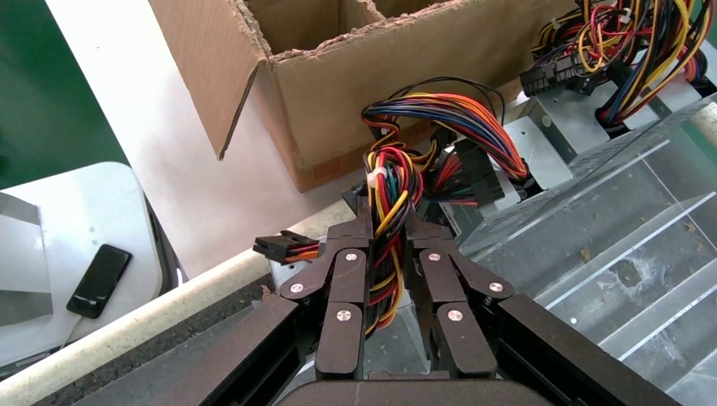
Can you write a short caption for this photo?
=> A black gripper reaches toward a bundle of colorful cables on a metal unit.
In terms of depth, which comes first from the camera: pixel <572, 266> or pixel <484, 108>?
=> pixel <484, 108>
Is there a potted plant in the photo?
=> No, there is no potted plant in view.
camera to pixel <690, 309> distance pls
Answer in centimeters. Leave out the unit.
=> 41.8
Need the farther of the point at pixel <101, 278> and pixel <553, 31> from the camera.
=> point at pixel <101, 278>
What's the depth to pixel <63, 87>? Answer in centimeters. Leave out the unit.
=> 140.9
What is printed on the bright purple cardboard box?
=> The cardboard box is brown, not purple.
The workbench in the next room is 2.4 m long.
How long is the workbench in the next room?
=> 2.4 m
